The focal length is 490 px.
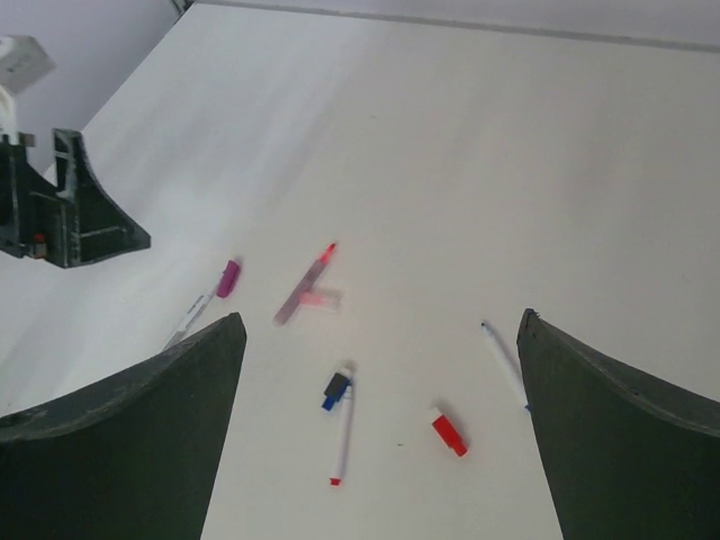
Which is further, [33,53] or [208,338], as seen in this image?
[33,53]

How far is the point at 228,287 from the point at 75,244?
0.17 metres

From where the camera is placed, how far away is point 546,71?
0.56m

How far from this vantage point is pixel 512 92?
557 mm

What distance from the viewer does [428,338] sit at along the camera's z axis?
44.2 cm

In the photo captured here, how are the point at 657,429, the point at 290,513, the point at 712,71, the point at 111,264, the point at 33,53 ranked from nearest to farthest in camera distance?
the point at 657,429 < the point at 33,53 < the point at 290,513 < the point at 712,71 < the point at 111,264

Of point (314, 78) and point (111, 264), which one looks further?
point (314, 78)

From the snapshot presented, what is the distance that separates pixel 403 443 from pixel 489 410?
7.7 cm

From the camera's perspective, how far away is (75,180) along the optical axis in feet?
1.18

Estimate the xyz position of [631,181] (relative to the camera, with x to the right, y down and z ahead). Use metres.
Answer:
(0.266, -0.087, 0.460)

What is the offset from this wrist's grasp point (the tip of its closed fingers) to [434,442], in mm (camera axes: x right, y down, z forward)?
(56, 126, 248)

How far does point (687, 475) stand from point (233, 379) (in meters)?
0.11

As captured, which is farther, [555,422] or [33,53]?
[33,53]

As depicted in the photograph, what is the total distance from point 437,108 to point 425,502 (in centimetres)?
42.7

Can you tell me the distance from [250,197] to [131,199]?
0.573 feet

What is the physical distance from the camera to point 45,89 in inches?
29.63

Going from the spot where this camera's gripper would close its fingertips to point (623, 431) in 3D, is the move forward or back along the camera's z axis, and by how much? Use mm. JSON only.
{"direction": "back", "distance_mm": 68}

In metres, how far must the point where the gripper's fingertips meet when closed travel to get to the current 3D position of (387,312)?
0.32

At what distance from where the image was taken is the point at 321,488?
1.330ft

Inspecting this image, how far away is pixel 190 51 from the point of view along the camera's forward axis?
2.554 feet

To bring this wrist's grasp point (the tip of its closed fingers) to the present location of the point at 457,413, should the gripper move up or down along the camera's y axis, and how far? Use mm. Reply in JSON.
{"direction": "down", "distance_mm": 103}

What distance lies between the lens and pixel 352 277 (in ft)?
1.62

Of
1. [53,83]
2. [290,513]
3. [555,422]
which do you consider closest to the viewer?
[555,422]

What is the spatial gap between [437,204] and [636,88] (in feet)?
0.84

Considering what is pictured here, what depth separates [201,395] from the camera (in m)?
0.11

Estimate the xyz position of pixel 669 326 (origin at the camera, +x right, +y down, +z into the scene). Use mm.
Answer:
(257, 47, 387)

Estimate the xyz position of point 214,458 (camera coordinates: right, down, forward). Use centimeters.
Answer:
(-3.6, 4.7, 12.3)
